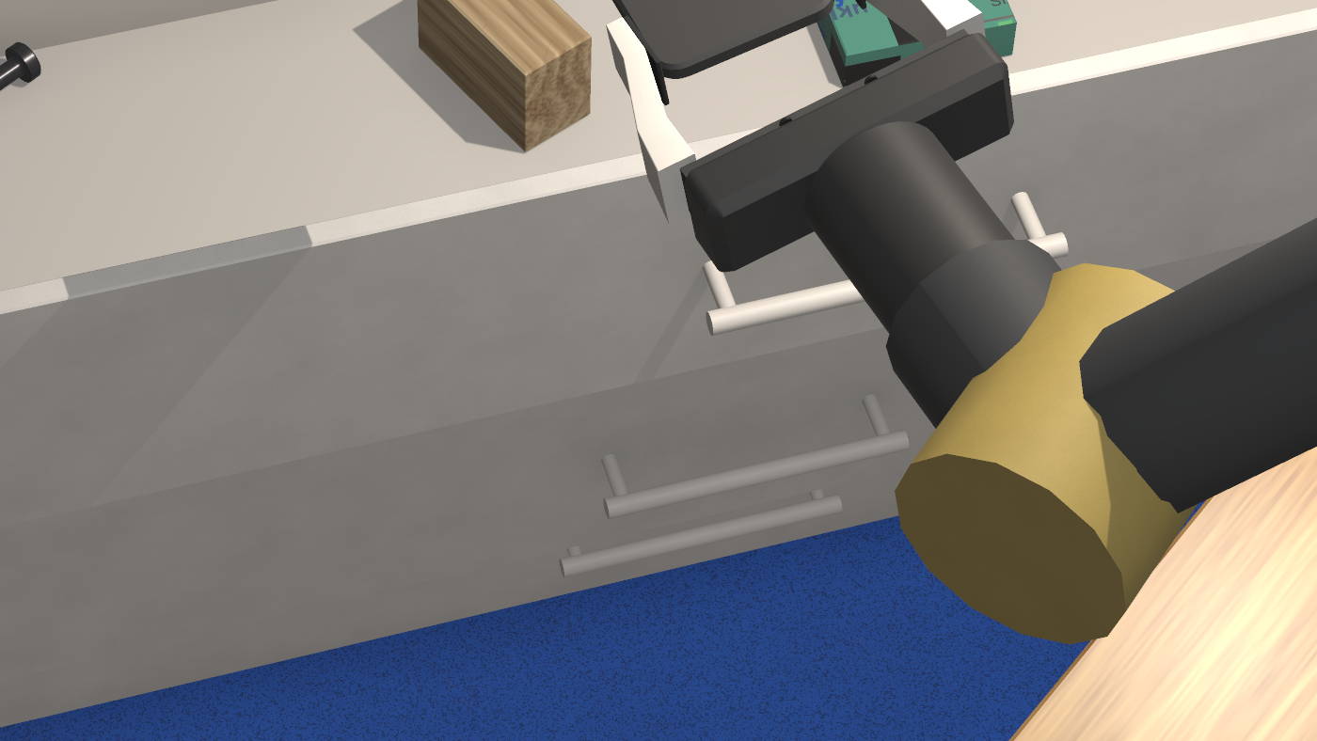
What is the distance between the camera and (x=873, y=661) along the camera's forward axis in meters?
2.39

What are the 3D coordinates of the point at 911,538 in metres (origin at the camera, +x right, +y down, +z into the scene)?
(0.083, 0.055, 1.364)

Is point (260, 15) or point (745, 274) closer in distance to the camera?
point (745, 274)

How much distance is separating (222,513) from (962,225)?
783 millimetres

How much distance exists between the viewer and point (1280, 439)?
1.30m

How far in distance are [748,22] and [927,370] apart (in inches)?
7.12

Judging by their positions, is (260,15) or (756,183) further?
(260,15)

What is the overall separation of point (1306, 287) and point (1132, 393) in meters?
0.07

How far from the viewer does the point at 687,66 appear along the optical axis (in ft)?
4.87

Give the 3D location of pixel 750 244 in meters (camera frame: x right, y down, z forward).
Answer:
(0.032, -0.044, 1.441)

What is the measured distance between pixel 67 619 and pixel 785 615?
1.543ft

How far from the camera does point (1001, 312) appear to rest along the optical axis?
135.9cm

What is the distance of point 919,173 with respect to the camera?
4.622 ft

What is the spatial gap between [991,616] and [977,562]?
2.7cm

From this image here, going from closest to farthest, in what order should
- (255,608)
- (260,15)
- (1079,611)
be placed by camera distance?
(1079,611) < (260,15) < (255,608)

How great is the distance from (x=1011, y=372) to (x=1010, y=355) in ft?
0.04

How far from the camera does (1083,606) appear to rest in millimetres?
1337

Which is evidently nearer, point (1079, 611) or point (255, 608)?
point (1079, 611)

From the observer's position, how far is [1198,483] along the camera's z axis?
1.32m

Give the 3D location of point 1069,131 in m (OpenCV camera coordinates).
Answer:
(0.179, -0.104, 1.813)

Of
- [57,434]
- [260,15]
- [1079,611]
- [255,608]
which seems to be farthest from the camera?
[255,608]

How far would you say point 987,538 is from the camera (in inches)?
52.73

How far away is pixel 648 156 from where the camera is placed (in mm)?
1448
